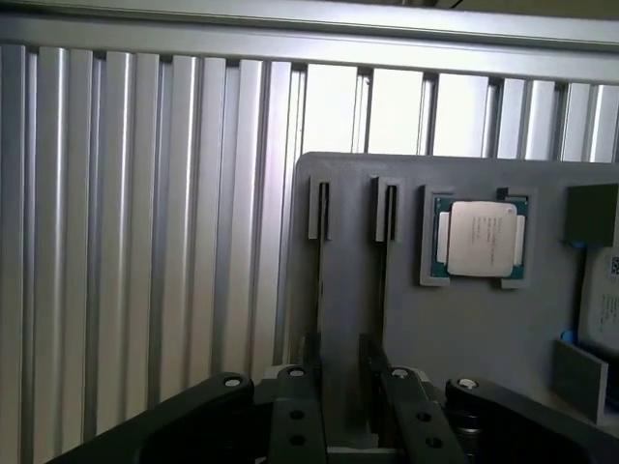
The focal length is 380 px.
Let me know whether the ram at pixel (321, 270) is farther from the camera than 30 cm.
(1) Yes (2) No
2
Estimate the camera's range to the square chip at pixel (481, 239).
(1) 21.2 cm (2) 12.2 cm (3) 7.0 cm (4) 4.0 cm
1
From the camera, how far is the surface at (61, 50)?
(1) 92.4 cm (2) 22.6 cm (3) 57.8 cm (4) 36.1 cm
2
